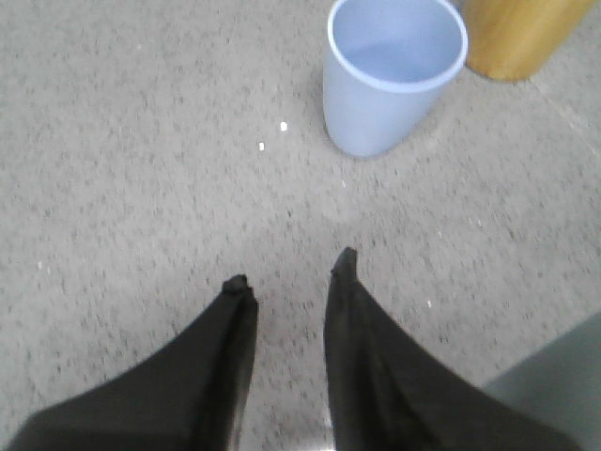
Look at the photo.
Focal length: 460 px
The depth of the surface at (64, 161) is 33.0 cm.
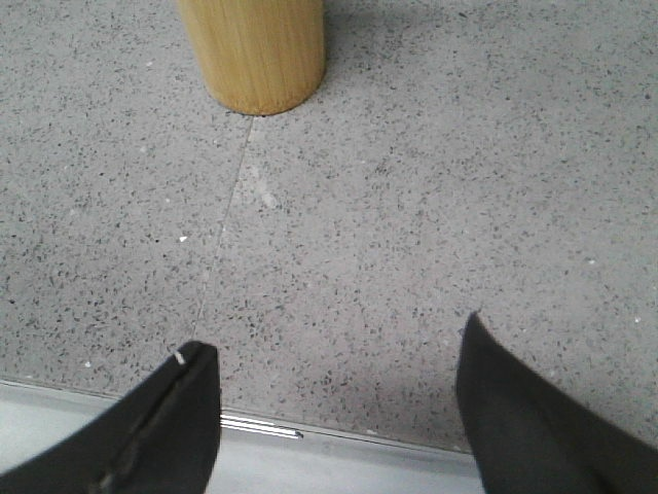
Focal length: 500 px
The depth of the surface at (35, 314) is 27.1 cm.
